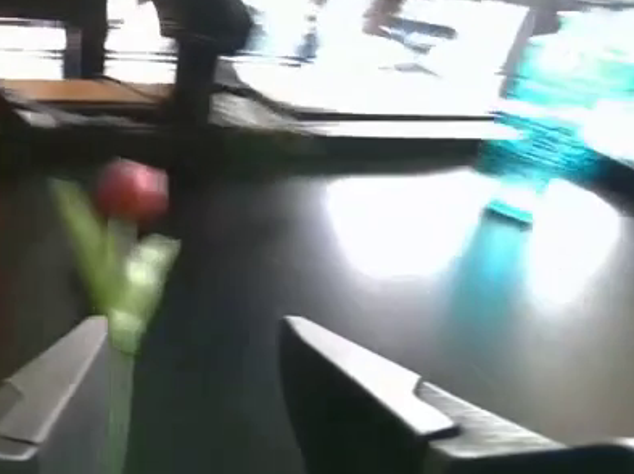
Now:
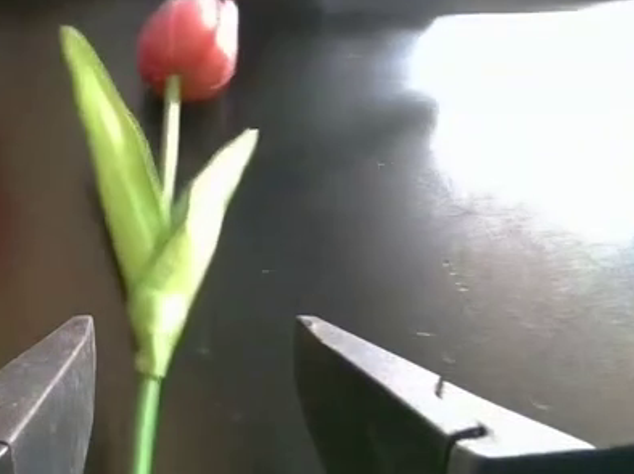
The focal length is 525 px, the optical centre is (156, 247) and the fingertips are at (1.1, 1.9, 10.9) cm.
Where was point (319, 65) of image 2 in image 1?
[218, 201]
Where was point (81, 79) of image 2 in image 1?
[65, 205]
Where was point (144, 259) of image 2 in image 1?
[115, 295]
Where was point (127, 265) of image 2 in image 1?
[100, 299]
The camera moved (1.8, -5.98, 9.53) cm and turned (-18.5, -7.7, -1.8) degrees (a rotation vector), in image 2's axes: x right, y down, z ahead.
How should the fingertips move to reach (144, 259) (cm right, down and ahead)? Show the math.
In image 1: (115, 295)
Lens distortion: small
Without the rotation = (115, 295) rotated by (18.5, 7.7, 1.8) degrees = (187, 123)
Disparity in y = 123 − 259 = -136 px
Pixels from centre = 123 − 247 = -124 px
Depth = (focal length × move down − pixels from centre × move ahead) ÷ disparity = (525 × (-5.98) − (-124) × 9.53) ÷ (-136) = (-3139.5 − (-1181.72)) ÷ (-136) = -1957.78 ÷ (-136) = 14.4 cm
Right of the camera = (x − centre x) × depth ÷ focal length = (144 − 156) × 14.4 ÷ 525 = -0.3 cm
Down from the camera = (y − centre y) × depth ÷ focal length = (259 − 247) × 14.4 ÷ 525 = 0.3 cm
From the fingertips = (right, down, depth) − fingertips = (-0.3, 0.3, 14.4) − (1.1, 1.9, 10.9) = (-1.4, -1.6, 3.5) cm
Is that point where the fingertips would close? no
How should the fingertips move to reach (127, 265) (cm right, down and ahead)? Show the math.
In image 1: (100, 299)
Lens distortion: small
Without the rotation = (100, 299) rotated by (18.5, 7.7, 1.8) degrees = (172, 127)
Disparity in y = 127 − 265 = -138 px
Pixels from centre = 127 − 247 = -120 px
Depth = (focal length × move down − pixels from centre × move ahead) ÷ disparity = (525 × (-5.98) − (-120) × 9.53) ÷ (-138) = (-3139.5 − (-1143.6)) ÷ (-138) = -1995.9 ÷ (-138) = 14.5 cm
Right of the camera = (x − centre x) × depth ÷ focal length = (127 − 156) × 14.5 ÷ 525 = -0.8 cm
Down from the camera = (y − centre y) × depth ÷ focal length = (265 − 247) × 14.5 ÷ 525 = 0.5 cm
From the fingertips = (right, down, depth) − fingertips = (-0.8, 0.5, 14.5) − (1.1, 1.9, 10.9) = (-1.9, -1.4, 3.6) cm
Is that point where the fingertips would close? no
